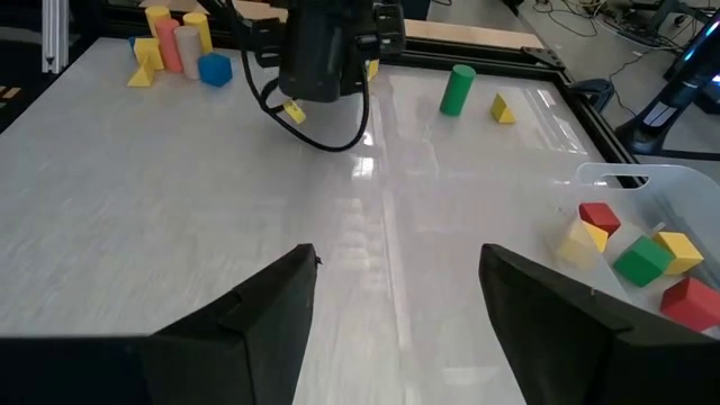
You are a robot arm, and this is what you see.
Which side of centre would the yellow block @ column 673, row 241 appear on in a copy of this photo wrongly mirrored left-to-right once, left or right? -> Left.
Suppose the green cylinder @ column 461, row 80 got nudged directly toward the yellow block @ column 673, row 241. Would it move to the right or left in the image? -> Right.
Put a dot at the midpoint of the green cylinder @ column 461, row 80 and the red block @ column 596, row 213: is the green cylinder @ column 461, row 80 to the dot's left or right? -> Left.
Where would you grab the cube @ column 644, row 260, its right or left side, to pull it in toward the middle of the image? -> Left.
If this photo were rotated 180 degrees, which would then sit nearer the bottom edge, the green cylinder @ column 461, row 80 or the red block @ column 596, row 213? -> The green cylinder.
